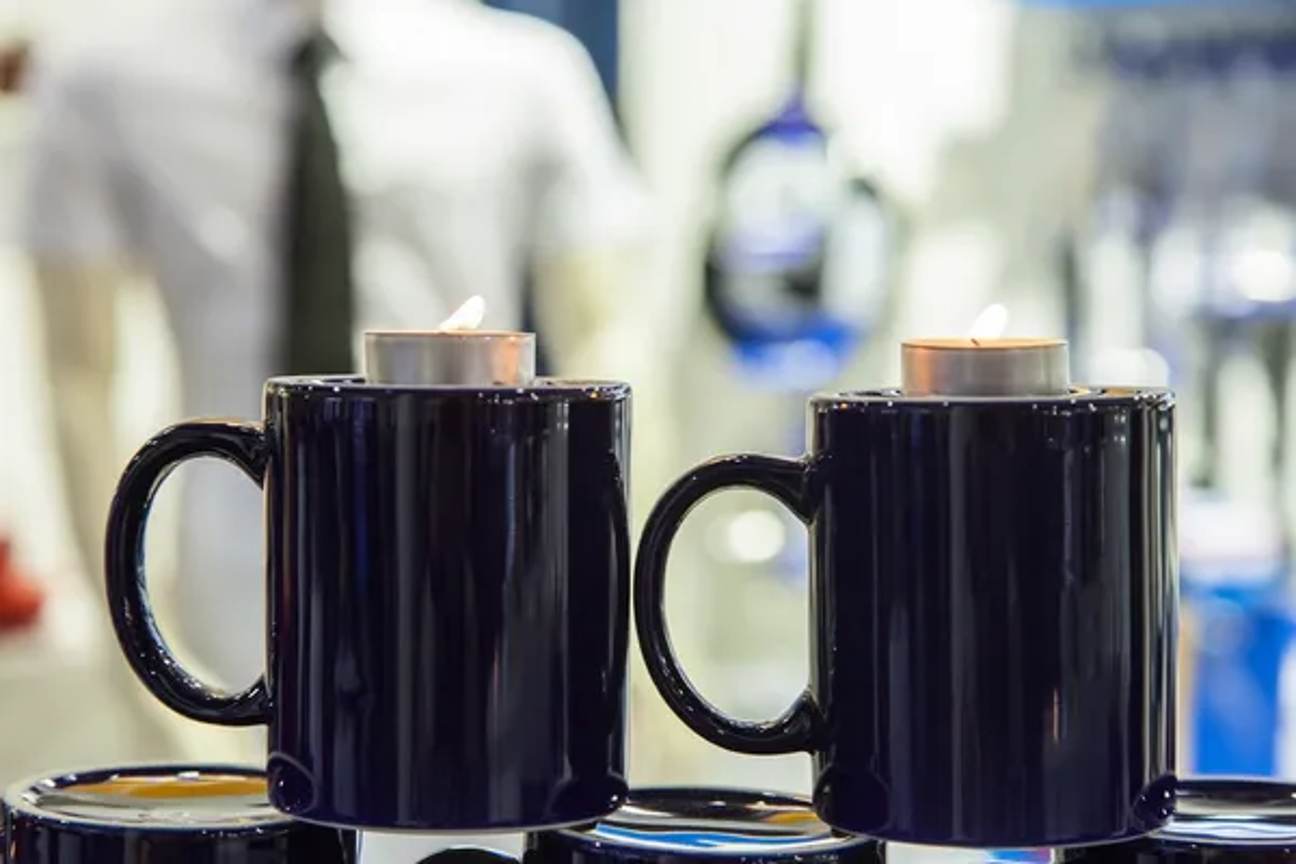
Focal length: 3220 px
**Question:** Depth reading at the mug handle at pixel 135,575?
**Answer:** roughly 0.761 m

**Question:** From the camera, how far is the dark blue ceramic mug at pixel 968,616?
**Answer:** roughly 0.705 m

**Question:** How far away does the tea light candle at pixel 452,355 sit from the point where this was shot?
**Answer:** roughly 0.723 m

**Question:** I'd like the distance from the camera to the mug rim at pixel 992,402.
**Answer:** roughly 0.699 m

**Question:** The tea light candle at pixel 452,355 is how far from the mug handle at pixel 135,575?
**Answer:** roughly 0.100 m

